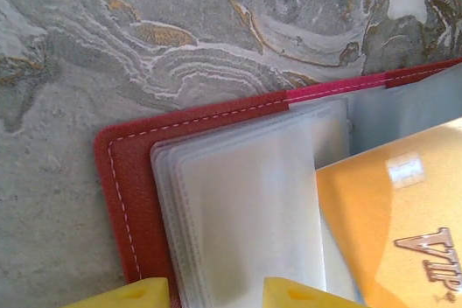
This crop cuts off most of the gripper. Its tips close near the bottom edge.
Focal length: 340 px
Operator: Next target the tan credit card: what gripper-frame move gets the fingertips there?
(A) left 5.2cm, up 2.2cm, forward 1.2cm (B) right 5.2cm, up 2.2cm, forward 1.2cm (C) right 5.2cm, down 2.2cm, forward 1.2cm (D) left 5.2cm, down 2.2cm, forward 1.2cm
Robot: (B) right 5.2cm, up 2.2cm, forward 1.2cm
